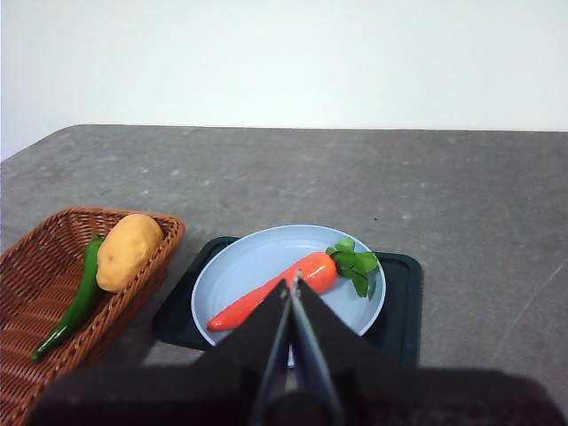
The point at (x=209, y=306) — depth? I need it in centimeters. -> 41.6cm
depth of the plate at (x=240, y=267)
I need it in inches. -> 18.3in
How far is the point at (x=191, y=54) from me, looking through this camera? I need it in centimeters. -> 80.0cm
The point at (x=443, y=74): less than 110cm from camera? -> yes
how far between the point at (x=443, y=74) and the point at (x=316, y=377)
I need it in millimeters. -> 706mm
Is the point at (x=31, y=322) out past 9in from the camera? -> yes
